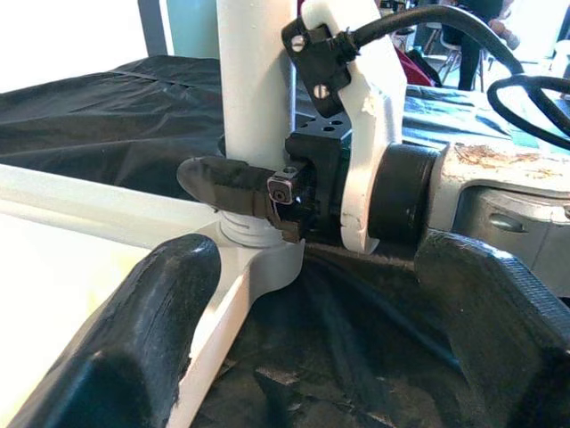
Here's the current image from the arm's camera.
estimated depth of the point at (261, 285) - 8.0 in
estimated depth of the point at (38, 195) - 9.7 in
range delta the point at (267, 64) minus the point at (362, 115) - 1.0 in
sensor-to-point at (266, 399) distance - 6.4 in
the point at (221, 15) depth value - 6.3 in
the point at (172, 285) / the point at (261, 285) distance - 5.3 in
